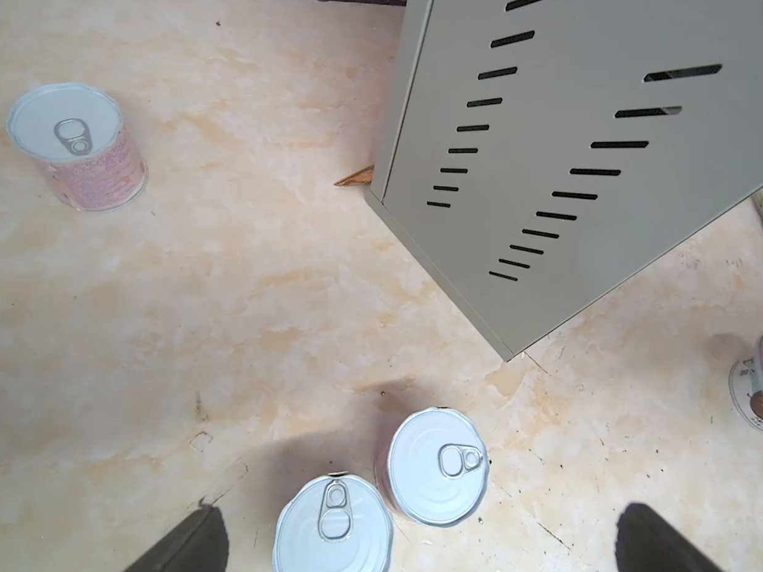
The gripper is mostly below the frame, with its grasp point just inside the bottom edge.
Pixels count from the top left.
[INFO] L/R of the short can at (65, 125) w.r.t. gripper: left
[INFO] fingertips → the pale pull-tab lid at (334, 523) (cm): 19.5
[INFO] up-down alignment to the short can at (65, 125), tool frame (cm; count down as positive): -5.3
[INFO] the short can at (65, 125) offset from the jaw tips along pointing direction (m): 0.282
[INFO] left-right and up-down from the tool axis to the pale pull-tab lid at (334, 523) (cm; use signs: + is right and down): (-5.1, 15.1)
